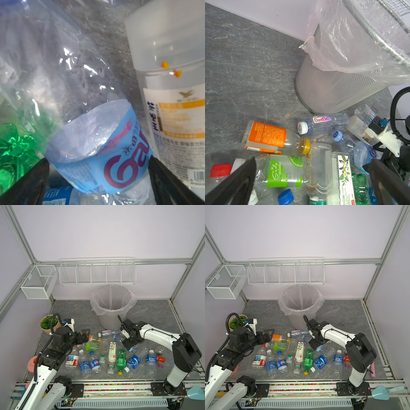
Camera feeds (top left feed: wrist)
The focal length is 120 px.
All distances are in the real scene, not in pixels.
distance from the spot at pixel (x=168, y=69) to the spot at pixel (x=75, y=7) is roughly 87mm
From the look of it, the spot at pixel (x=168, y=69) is 69mm from the camera.
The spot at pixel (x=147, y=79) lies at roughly 80mm from the camera.
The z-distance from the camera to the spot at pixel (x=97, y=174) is 85mm.
